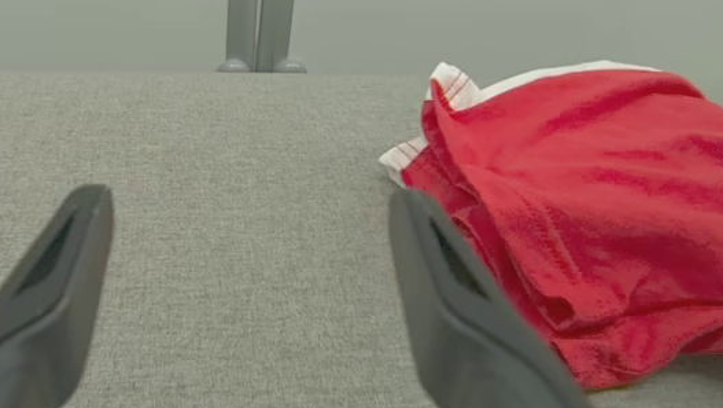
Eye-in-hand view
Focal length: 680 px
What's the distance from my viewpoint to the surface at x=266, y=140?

0.357 metres

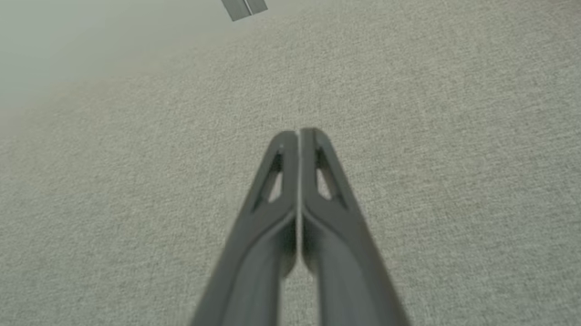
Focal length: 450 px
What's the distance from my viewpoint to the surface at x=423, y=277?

0.200 metres

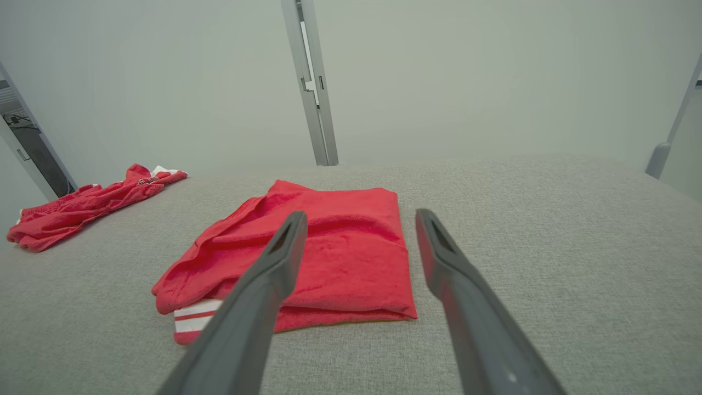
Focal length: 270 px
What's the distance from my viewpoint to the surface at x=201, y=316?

0.218 metres

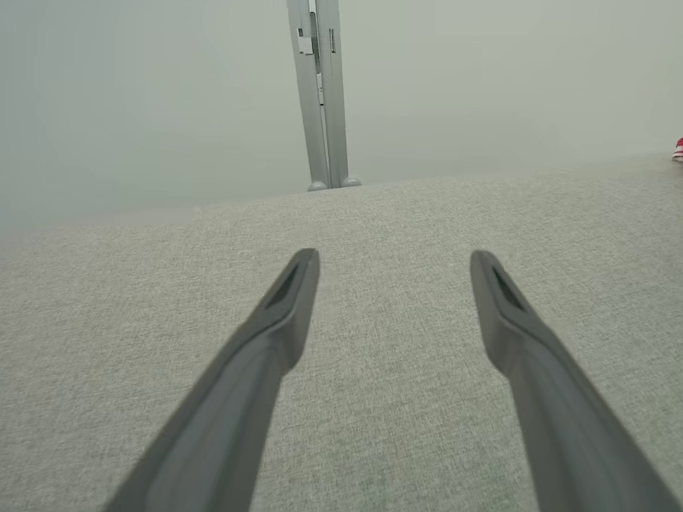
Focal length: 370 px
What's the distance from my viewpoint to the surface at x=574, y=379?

0.065 metres

